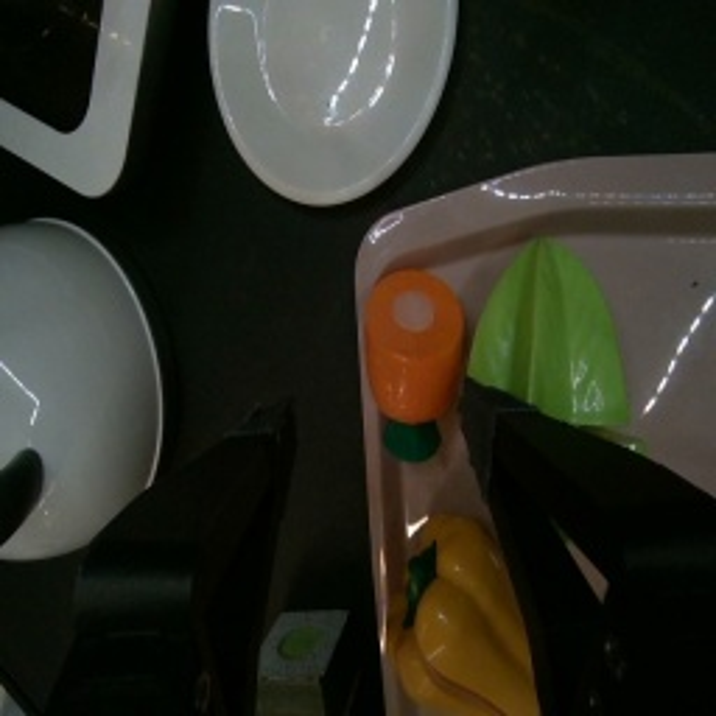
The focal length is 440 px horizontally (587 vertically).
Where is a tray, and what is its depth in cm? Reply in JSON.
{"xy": [641, 213], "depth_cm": 14.4}
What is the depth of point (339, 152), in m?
0.170
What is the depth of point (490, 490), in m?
0.126
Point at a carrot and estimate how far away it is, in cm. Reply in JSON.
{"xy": [418, 348], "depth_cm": 15.0}
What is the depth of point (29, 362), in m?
0.171
